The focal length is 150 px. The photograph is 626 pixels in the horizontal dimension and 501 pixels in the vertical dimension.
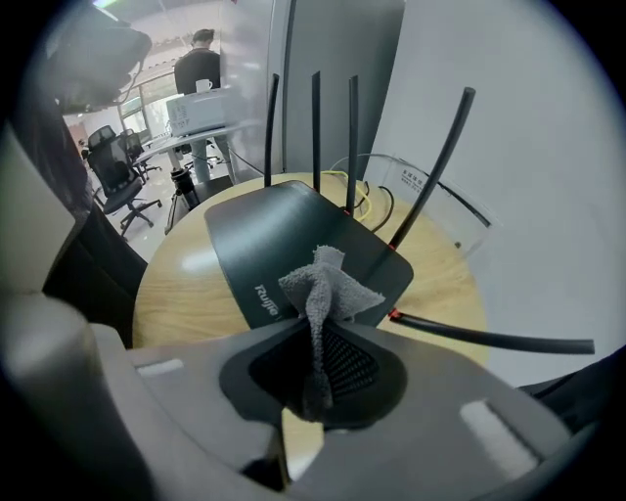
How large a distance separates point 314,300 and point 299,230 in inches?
3.71

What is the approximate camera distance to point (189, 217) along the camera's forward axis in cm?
23.3

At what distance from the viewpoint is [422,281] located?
0.649 ft

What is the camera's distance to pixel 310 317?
0.332ft

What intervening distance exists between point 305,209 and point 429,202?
0.32 metres

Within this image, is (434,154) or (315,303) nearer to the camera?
(315,303)

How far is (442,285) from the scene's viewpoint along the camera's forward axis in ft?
0.64

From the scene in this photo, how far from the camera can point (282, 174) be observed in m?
0.37

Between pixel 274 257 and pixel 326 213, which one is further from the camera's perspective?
pixel 326 213

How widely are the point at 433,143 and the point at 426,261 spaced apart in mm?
278

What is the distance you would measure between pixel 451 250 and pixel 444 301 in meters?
0.14

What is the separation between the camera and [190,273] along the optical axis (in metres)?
0.17

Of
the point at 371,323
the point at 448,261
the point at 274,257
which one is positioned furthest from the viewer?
the point at 448,261

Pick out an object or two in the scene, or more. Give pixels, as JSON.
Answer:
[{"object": "person", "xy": [201, 61]}]

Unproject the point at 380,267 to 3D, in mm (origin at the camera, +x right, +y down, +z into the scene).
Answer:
(70, 21, 152)

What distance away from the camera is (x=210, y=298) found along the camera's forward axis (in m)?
0.15

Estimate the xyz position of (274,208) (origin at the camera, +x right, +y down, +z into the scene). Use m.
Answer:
(-0.057, -0.054, 0.197)

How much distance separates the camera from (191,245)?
19.8 cm
